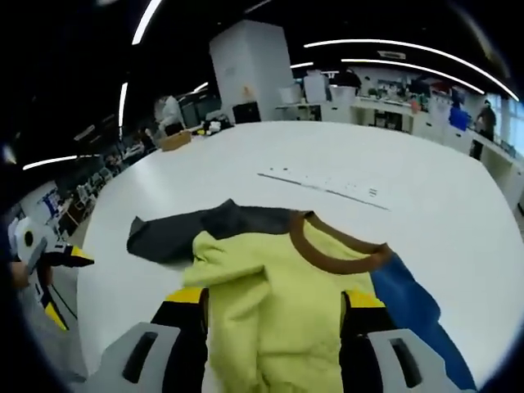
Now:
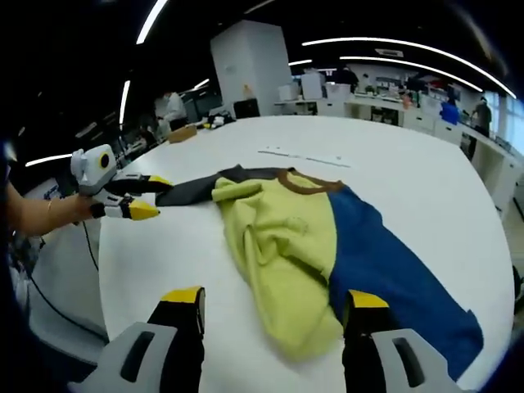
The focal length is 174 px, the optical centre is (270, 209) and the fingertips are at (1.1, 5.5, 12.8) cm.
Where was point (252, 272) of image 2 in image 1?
out of view
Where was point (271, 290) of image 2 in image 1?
out of view
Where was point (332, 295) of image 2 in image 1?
out of view
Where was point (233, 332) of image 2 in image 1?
out of view
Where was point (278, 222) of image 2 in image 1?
[297, 350]
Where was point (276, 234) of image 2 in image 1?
[294, 383]
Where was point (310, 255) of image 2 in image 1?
out of view
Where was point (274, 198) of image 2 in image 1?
[286, 284]
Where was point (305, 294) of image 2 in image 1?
out of view
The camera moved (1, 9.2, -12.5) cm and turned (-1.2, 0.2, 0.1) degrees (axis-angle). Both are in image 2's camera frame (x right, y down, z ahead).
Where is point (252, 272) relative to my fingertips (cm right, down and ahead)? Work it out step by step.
Same point in image 1: out of view, so can't triangulate
Estimated depth ≈ 17.1 cm
Right of the camera ≈ -1.8 cm
Down from the camera ≈ 6.4 cm
Offset = (right, down, depth) - fingertips = (-1.8, 6.4, 17.1) - (1.1, 5.5, 12.8) = (-2.9, 0.9, 4.3) cm
Between the fingers? no
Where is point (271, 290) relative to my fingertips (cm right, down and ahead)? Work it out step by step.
Same point in image 1: out of view, so can't triangulate
Estimated depth ≈ 16.4 cm
Right of the camera ≈ 0.1 cm
Down from the camera ≈ 8.2 cm
Offset = (right, down, depth) - fingertips = (0.1, 8.2, 16.4) - (1.1, 5.5, 12.8) = (-1.0, 2.7, 3.6) cm
Between the fingers? no
